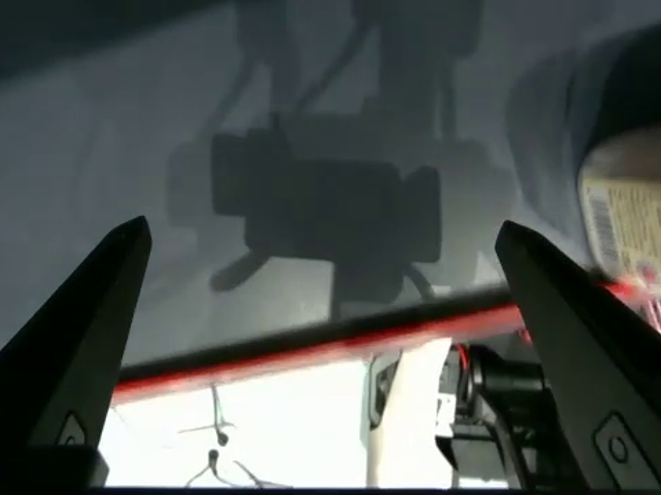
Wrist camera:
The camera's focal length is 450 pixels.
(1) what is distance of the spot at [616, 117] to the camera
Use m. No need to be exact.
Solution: 0.17
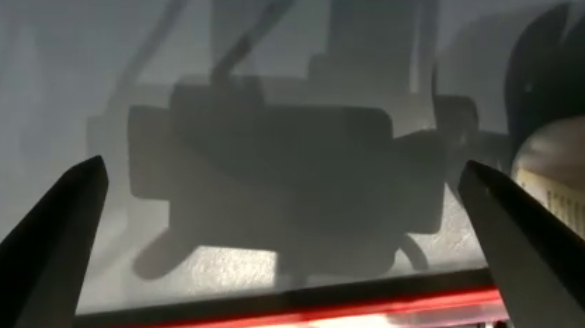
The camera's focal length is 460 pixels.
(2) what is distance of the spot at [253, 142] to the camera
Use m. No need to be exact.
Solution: 0.16
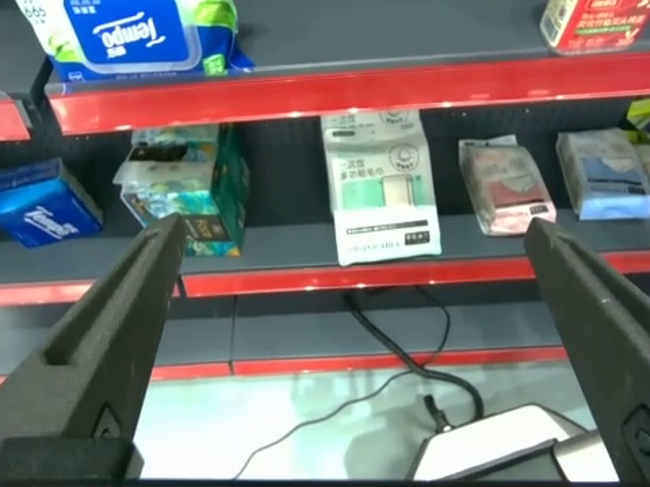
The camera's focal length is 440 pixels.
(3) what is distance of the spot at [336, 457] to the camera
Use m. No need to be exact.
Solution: 1.03
